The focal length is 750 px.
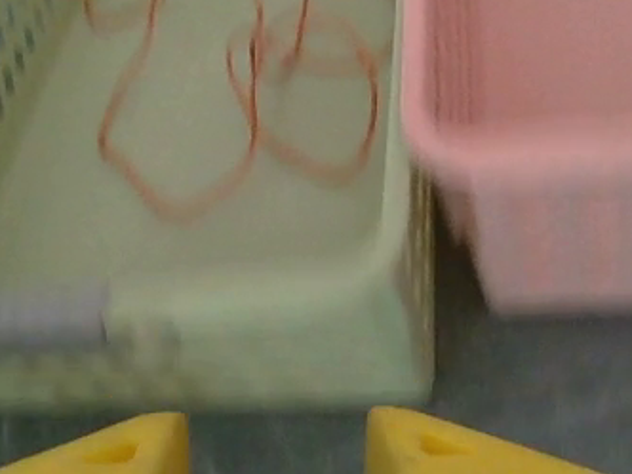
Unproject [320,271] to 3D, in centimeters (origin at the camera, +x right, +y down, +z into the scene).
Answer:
(0.1, 0.7, 15.0)

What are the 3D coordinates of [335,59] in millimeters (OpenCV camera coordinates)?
(8, -73, 302)

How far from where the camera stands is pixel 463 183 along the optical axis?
0.162 meters

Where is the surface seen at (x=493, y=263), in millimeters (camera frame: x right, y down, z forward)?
(45, 6, 194)

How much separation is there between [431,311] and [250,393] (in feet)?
0.185

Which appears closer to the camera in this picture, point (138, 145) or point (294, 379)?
point (294, 379)

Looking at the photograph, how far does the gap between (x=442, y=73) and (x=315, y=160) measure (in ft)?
0.295

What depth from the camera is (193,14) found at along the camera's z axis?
35.2 centimetres

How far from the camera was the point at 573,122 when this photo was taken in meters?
0.248

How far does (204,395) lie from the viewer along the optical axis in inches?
8.73

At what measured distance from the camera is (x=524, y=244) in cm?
18.2

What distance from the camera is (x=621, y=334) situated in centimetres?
21.0

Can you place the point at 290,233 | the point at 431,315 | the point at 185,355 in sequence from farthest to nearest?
1. the point at 290,233
2. the point at 431,315
3. the point at 185,355

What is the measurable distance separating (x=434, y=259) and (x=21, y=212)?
17.7 centimetres

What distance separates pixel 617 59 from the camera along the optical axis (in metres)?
0.256

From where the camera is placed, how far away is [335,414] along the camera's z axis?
22.3 centimetres

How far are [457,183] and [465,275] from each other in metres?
0.077

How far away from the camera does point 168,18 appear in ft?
1.171

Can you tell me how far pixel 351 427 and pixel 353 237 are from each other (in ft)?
0.203

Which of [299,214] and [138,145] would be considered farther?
[138,145]

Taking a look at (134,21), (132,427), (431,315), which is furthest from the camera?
(134,21)

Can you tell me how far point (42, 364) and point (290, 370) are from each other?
70 mm

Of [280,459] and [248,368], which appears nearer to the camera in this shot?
[248,368]
